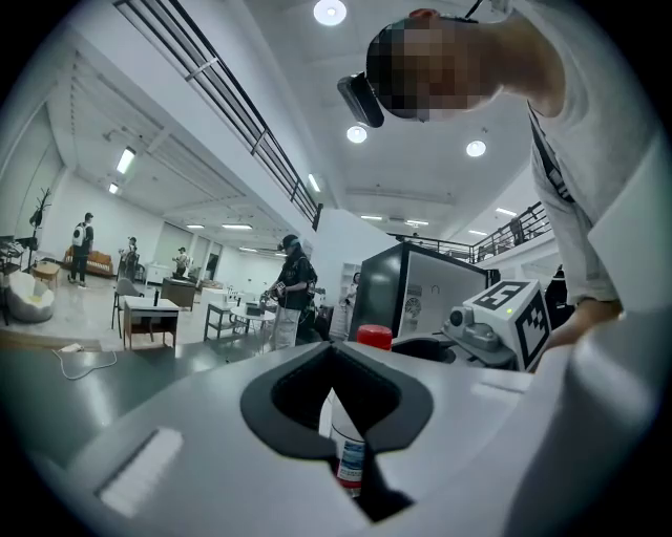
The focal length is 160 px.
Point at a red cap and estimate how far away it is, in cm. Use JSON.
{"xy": [376, 336], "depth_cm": 13.8}
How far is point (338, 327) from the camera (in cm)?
388.2
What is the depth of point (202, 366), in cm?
123.6
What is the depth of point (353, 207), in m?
8.111
